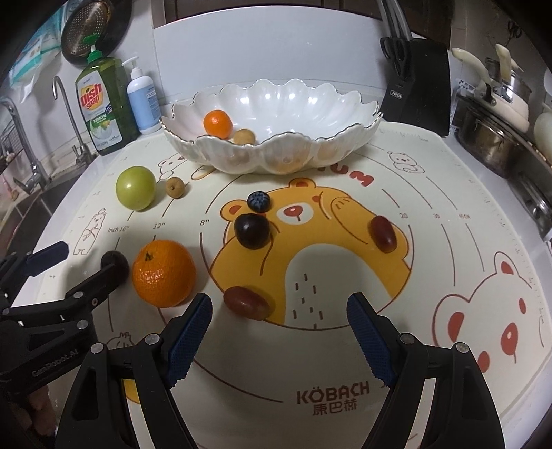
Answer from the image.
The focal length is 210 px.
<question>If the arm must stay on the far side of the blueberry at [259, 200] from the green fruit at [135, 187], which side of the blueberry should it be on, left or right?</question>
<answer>right</answer>
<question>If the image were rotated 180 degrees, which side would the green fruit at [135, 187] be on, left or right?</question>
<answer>right</answer>
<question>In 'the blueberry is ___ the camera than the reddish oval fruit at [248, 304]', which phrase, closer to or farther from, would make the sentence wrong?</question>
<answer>closer to</answer>
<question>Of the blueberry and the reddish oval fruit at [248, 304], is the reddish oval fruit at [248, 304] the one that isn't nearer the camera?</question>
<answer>no</answer>
